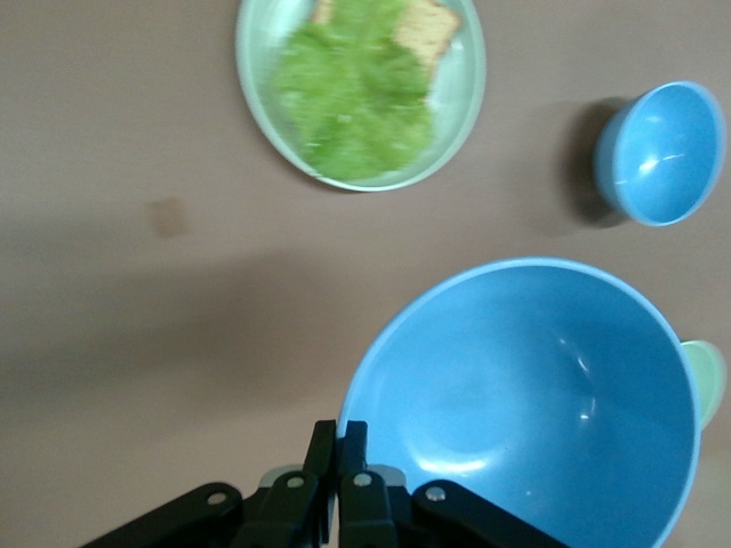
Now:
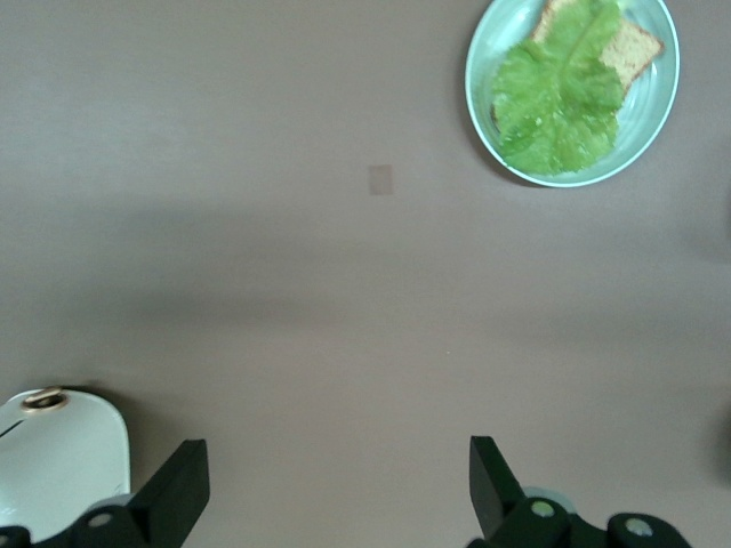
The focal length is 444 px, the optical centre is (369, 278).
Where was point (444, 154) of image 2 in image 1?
[243, 172]
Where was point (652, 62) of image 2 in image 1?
[453, 37]
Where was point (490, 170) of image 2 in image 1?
[303, 183]
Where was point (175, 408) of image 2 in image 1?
out of view
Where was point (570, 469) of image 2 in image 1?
hidden
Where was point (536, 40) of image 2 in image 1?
[319, 22]
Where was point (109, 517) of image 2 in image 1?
on the gripper
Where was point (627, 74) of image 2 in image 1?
[428, 53]
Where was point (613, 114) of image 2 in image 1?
[423, 100]
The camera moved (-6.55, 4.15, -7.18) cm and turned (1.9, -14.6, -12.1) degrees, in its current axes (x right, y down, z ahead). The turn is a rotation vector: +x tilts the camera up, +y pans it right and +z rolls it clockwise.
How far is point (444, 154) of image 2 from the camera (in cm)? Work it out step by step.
In image 1: (243, 172)
Lens distortion: small
With the camera's turn undone = (243, 172) rotated by (-1.9, 14.6, 12.1) degrees = (381, 179)
Shift in x = 381 - 444 = -63 px
Pixels from centre = 381 - 369 = 12 px
Depth = (focal length * move right - pixels from centre * move ahead) / shift = (444 * (-6.55) - 12 * (-7.18)) / (-63) = (-2908.2 - (-86.16)) / (-63) = -2822.04 / (-63) = 44.8 cm
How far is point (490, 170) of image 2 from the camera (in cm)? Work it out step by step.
In image 1: (303, 183)
Lens distortion: small
With the camera's turn undone = (303, 183) rotated by (-1.9, 14.6, 12.1) degrees = (436, 199)
Shift in x = 436 - 490 = -54 px
Pixels from centre = 436 - 369 = 67 px
Depth = (focal length * move right - pixels from centre * move ahead) / shift = (444 * (-6.55) - 67 * (-7.18)) / (-54) = (-2908.2 - (-481.06)) / (-54) = -2427.14 / (-54) = 44.9 cm
